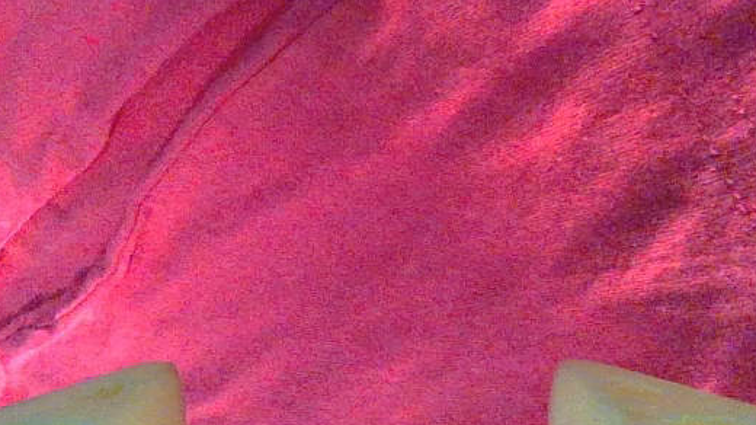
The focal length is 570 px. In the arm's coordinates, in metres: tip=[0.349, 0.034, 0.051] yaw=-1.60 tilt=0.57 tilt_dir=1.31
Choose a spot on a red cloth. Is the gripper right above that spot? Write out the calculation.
Red cloth: at (399, 115)
Where the gripper would land: (460, 286)
Gap right in the image ≈ -0.015 m
Gap up in the image ≈ 0.037 m
Image right, in the arm's axes = (cos(yaw), sin(yaw)) = (cos(-1.60), sin(-1.60)) = (-0.029, -1.000)
Image up, in the arm's axes = (-sin(yaw), cos(yaw)) = (1.000, -0.029)
Move = gap right × image right + gap up × image up = -0.015 × (-0.029, -1.000) + 0.037 × (1.000, -0.029) = (0.037, 0.014) m
Goal = tip + move = (0.349, 0.034) + (0.037, 0.014) = (0.386, 0.048) m
Length of the move = √(0.037² + 0.014²) = 0.040 m
Lined up (within 0.02 m)? 0.040 ≥ 0.02, so no
